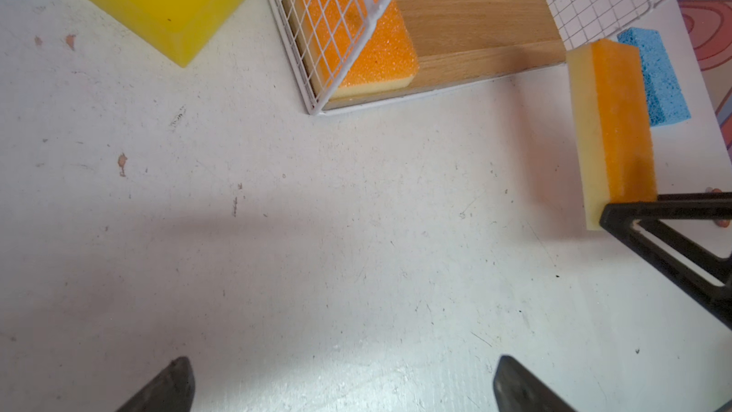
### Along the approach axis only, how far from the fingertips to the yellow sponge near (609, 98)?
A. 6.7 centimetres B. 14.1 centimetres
B

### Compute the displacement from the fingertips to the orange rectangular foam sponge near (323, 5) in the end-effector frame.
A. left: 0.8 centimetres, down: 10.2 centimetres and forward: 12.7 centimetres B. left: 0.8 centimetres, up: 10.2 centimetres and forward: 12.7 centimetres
B

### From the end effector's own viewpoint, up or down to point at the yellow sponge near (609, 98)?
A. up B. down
A

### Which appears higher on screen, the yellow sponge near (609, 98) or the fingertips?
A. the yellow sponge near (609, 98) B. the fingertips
A

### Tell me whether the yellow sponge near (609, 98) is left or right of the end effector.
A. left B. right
B

